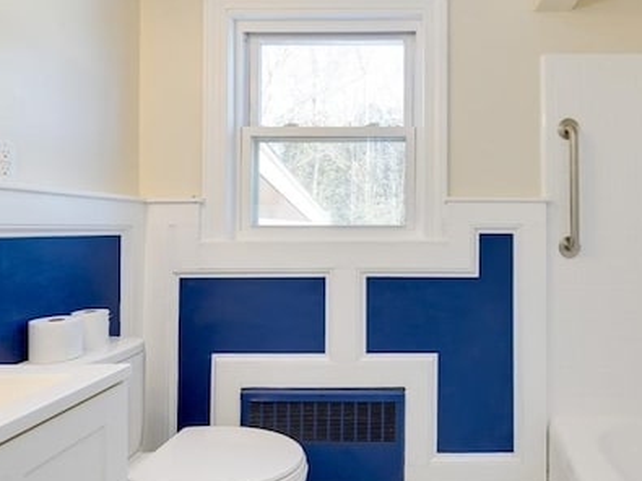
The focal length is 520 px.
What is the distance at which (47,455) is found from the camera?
86 centimetres

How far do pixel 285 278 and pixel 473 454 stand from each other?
3.09 ft

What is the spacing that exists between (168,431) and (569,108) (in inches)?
73.7

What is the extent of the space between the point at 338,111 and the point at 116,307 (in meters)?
1.07

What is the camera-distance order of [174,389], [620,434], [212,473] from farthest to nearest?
1. [174,389]
2. [620,434]
3. [212,473]

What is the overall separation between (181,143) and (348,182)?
0.63m

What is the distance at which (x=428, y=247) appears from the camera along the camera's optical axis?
1.84 meters

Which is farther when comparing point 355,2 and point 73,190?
point 355,2

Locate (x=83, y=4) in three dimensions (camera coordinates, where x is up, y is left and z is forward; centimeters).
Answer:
(73, 72, 169)

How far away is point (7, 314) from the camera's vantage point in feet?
4.59

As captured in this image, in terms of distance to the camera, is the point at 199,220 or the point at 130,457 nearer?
the point at 130,457

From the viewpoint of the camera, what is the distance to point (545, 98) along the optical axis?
5.82 feet

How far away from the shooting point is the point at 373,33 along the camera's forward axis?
6.49ft

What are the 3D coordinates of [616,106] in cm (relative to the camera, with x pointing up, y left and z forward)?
(49, -107, 173)

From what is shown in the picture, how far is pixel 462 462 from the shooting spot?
1817 millimetres

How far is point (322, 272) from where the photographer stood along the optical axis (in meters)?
1.90

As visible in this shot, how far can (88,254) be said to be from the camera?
1706 millimetres

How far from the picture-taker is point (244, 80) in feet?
6.75

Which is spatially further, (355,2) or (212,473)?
(355,2)

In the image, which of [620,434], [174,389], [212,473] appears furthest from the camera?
[174,389]

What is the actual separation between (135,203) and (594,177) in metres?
1.65

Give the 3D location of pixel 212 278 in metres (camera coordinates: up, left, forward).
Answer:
(-0.14, 0.39, 1.97)

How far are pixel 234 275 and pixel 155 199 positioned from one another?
41cm
